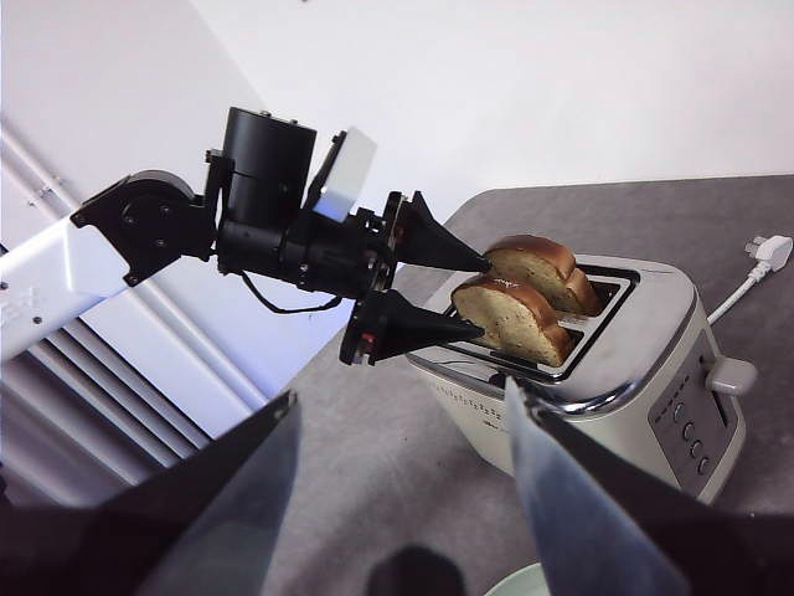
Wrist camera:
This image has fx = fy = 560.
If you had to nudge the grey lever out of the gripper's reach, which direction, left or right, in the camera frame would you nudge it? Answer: right
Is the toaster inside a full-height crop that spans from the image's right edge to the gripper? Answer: yes
